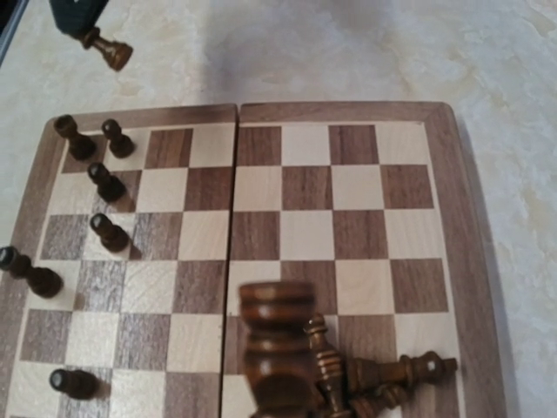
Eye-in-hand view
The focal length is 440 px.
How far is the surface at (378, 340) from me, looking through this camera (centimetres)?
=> It's 21.9 centimetres away.
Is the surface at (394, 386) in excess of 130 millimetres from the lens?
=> yes
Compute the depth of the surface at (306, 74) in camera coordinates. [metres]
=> About 0.337 metres from the camera.
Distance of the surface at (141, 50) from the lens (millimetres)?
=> It's 364 millimetres away.
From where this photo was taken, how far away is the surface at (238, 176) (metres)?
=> 0.267 metres from the camera.
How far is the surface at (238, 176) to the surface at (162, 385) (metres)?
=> Close to 0.127 metres.
